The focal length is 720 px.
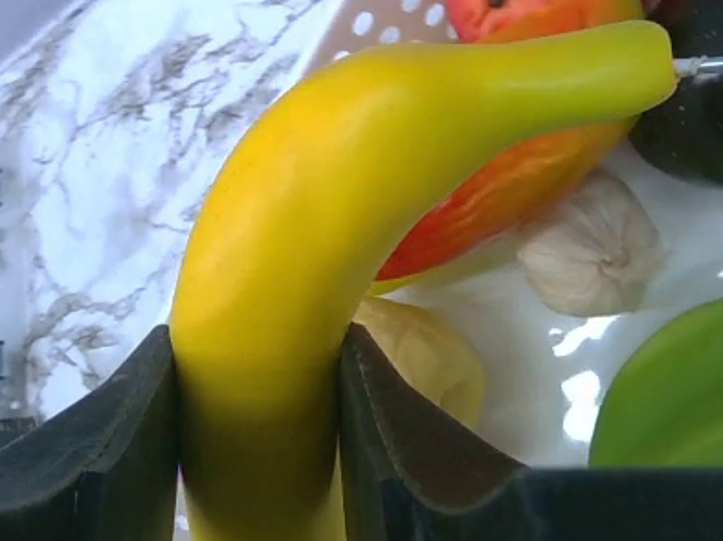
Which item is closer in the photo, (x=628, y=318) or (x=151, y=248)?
(x=628, y=318)

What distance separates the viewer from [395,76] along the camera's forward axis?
0.109 meters

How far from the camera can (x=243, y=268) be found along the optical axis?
0.110 meters

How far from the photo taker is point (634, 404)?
0.746 ft

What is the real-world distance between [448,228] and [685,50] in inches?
3.07

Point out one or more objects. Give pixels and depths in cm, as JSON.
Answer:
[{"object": "yellow banana", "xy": [327, 208], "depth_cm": 10.8}, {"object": "garlic", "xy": [593, 244], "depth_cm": 22.7}]

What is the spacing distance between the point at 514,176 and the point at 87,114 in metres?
0.348

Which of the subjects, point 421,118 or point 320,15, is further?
point 320,15

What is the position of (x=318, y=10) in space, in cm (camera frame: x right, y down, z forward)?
(-2.1, -12.8, 34.9)

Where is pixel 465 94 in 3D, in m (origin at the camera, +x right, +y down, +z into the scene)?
(0.016, -0.027, 0.111)

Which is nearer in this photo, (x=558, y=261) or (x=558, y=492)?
(x=558, y=492)

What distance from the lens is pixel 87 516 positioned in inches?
2.71

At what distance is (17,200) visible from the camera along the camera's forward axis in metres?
0.490

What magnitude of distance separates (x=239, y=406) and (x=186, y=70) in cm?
32.5

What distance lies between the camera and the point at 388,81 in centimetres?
10.9

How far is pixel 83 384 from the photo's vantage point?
0.442m

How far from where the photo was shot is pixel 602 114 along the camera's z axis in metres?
0.121

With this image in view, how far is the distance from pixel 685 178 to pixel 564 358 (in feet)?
0.270
